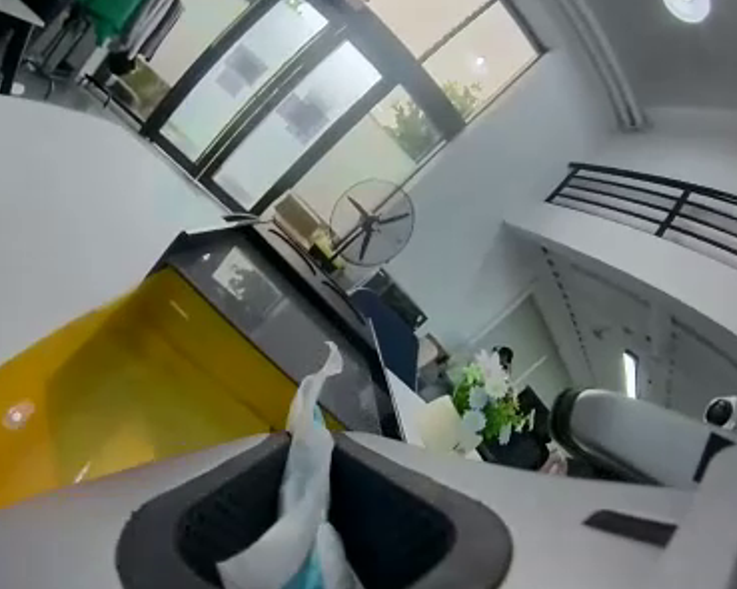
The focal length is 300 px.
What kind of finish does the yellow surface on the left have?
It's glossy, with bright light reflections showing on it.

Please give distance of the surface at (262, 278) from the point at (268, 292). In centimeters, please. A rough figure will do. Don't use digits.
Two centimetres

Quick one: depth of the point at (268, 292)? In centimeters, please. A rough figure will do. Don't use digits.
Twenty-four centimetres

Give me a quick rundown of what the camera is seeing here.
It's a tilted wide-angle view of a bright indoor space with white walls, big dark-framed windows or glass doors and a railed upper level. A glossy yellow and dark grey surface sits at left, with a large fan behind it and a bunch of flowers to the right. In the foreground, a crumpled white and light-blue piece of material sticks up from a dark opening with a grey rim.

